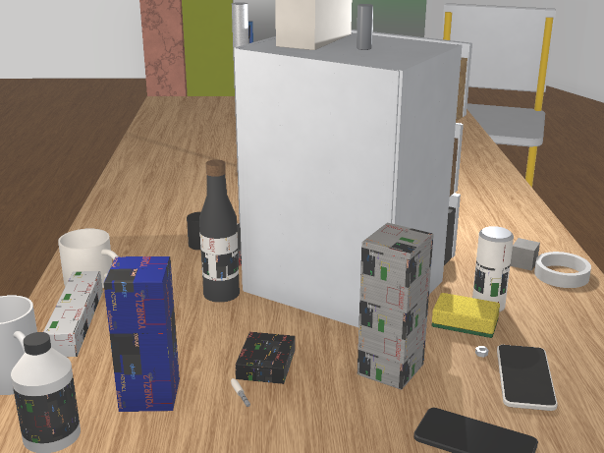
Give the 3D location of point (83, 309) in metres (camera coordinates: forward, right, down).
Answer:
(1.189, -0.329, 0.125)

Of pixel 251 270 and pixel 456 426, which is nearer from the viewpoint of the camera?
pixel 456 426

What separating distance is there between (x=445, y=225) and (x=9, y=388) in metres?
0.713

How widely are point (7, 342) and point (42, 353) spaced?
0.135m

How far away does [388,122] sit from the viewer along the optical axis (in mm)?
1062

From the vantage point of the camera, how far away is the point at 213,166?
1.208 m

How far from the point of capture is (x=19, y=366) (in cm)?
92.6

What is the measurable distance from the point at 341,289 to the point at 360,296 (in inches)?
6.36

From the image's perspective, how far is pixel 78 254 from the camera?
1.292 m

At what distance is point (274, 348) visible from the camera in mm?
1115

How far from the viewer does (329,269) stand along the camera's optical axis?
3.957ft

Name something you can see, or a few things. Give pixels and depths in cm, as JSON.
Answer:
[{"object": "box", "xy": [265, 358], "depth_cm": 109.2}, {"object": "mug", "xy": [85, 255], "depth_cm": 129.5}, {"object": "block", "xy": [524, 254], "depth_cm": 138.5}]

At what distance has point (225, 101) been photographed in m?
2.439

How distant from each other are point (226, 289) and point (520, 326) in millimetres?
471

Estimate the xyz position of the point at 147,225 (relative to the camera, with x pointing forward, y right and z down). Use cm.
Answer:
(157.2, -30.8, -0.2)

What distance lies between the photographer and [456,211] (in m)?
1.379

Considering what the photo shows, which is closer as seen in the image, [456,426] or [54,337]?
[456,426]

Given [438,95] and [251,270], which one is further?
[251,270]
